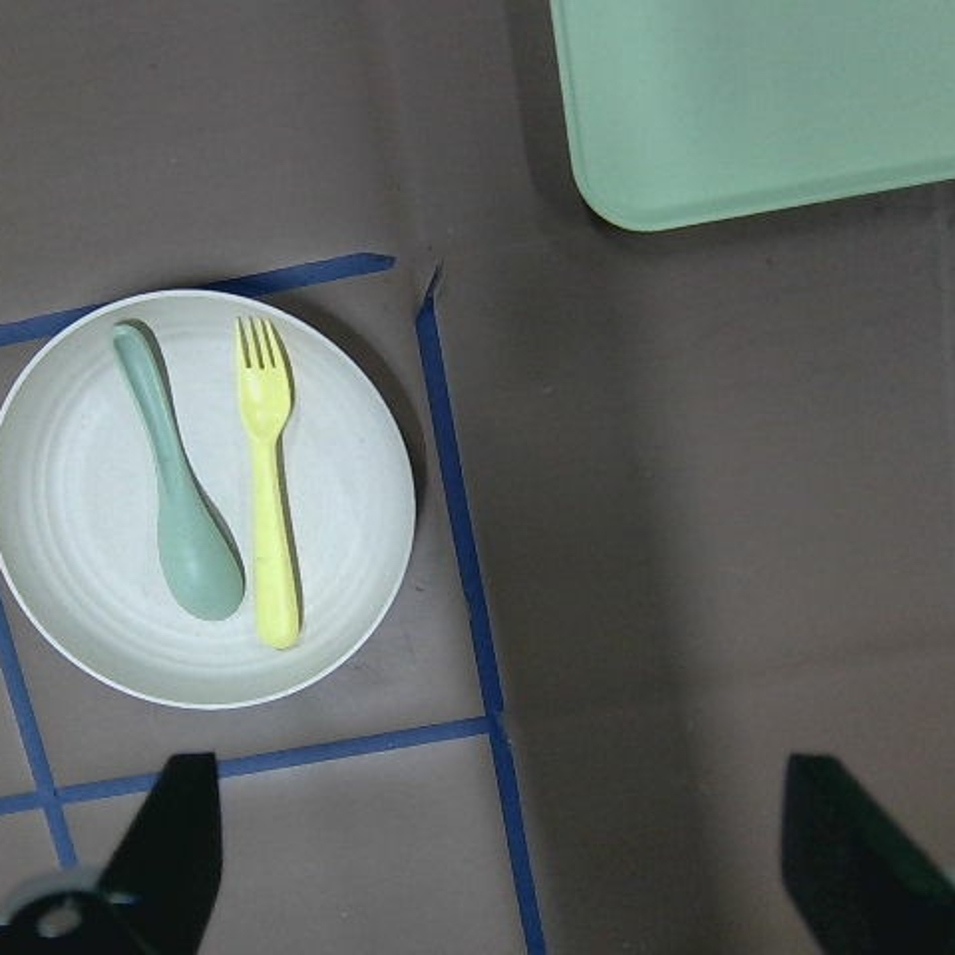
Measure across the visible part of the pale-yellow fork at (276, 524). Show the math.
True size ≈ 15.9 cm
Opposite edges: (260, 319), (287, 647)
Apparent size = √((287 − 260)² + (647 − 319)²) = 329 px
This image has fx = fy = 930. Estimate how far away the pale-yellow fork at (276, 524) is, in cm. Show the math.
Distance from the camera = focal length × true size / apparent size = 930 × 15.9 / 329 = 44.9 cm
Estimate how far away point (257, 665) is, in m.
0.467
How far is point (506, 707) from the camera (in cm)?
47.9
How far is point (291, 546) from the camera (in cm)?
45.6
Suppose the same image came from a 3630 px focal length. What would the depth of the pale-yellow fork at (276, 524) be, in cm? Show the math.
Distance from the camera = focal length × true size / apparent size = 3630 × 15.9 / 329 = 175.4 cm
